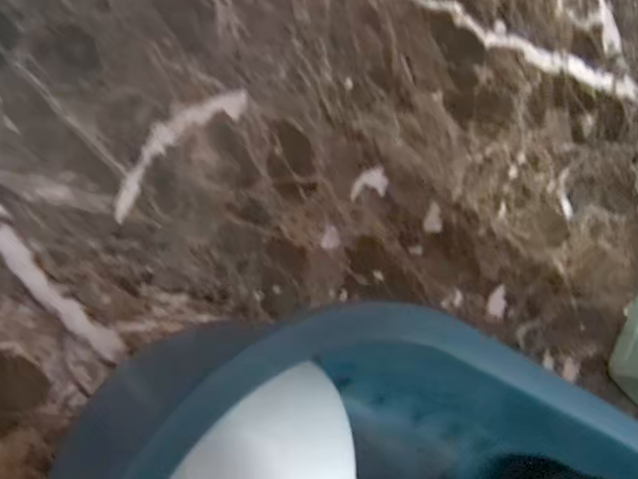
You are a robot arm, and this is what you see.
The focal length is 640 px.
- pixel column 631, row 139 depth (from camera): 0.241 metres.
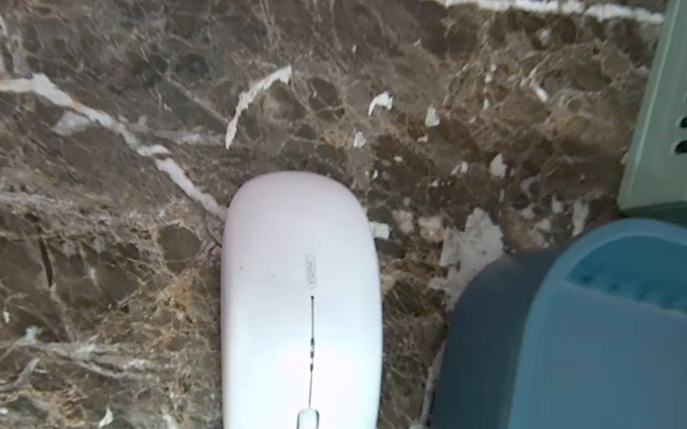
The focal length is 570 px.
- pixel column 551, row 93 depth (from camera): 0.282 metres.
